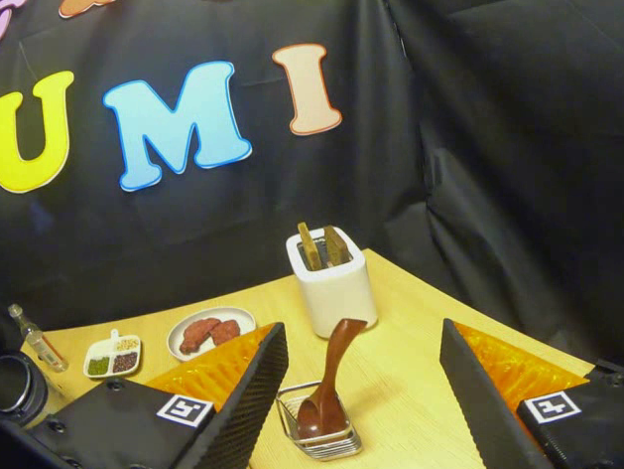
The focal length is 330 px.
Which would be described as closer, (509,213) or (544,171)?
(544,171)

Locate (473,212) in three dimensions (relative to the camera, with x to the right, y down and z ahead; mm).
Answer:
(485, -68, 871)

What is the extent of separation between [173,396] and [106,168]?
2.656 ft

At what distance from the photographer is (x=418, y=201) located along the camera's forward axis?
101.0 centimetres

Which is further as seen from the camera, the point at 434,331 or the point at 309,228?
the point at 309,228

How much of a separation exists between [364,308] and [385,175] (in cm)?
56.5

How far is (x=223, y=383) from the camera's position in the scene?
3.85 inches

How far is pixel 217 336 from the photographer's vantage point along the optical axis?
61.0cm

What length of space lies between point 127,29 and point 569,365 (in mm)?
1277

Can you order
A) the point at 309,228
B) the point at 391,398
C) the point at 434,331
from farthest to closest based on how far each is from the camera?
the point at 309,228 → the point at 434,331 → the point at 391,398

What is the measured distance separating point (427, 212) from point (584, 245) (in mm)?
534

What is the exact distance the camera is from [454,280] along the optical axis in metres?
0.983

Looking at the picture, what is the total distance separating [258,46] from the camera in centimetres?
74.3

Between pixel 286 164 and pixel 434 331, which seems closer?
pixel 434 331

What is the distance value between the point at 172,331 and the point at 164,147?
49.5cm

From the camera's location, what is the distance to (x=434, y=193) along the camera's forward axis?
0.969 metres

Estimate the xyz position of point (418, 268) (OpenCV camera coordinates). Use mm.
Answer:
(349, 136, 1017)

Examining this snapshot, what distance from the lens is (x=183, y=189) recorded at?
76.8 cm

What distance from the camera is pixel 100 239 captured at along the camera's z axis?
710 mm

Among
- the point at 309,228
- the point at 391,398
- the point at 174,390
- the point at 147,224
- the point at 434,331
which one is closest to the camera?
the point at 174,390

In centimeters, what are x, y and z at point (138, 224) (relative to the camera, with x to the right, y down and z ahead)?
(-45.5, -1.6, 74.3)

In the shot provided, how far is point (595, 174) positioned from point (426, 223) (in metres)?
0.583

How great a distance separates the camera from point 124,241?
2.418 ft
